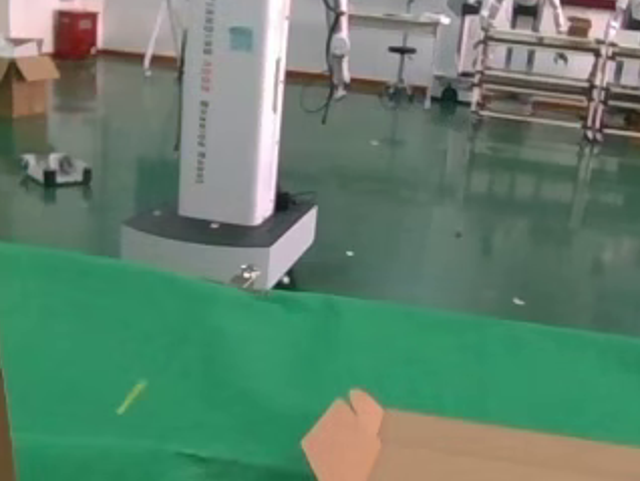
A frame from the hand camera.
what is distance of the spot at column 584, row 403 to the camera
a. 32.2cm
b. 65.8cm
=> b.
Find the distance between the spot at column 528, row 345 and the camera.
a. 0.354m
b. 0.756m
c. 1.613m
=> b.
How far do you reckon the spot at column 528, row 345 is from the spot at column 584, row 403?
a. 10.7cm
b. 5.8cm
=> a.
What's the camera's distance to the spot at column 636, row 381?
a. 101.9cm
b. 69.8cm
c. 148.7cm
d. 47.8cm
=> b.
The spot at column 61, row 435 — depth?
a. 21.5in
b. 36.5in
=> a.
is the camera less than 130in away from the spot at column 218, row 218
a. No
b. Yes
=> b.
